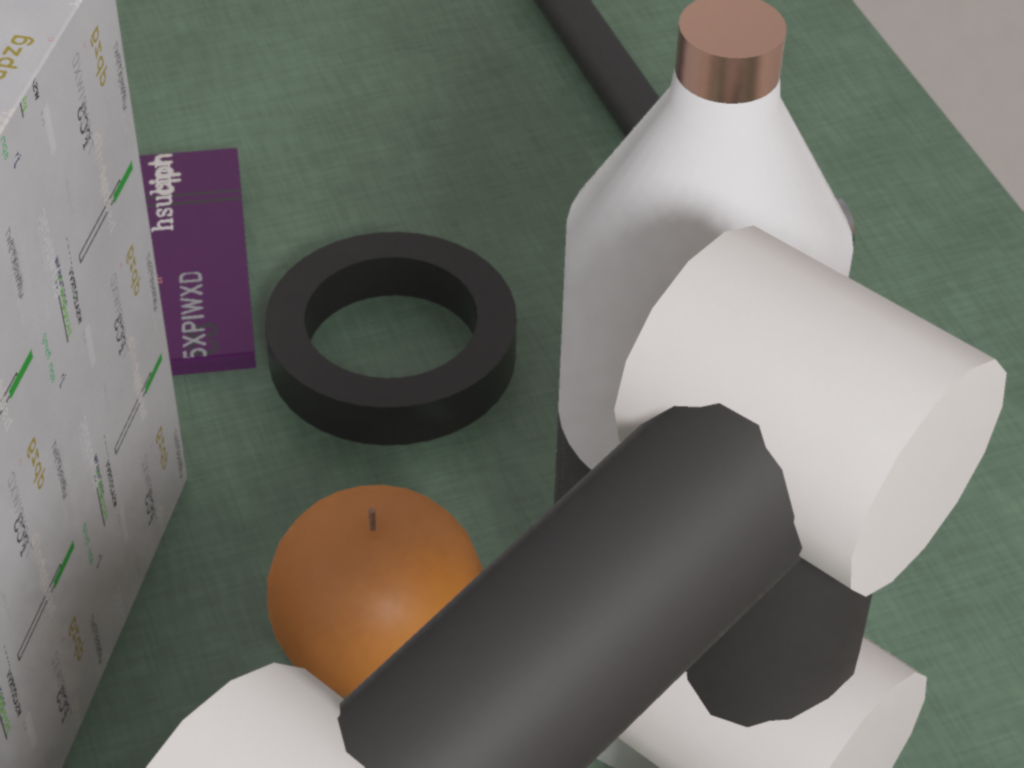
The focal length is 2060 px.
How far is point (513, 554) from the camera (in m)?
0.498
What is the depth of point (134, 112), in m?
1.037
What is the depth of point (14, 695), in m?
0.704
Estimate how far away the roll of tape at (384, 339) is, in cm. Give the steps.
Actual span ≈ 10.8 cm
Edge pixels: (266, 339), (515, 339)
Span in pixels = 515 - 266 = 249 px
Depth = focal length × actual span / span in pixels = 2060 × 10.8 / 249 = 89.3 cm
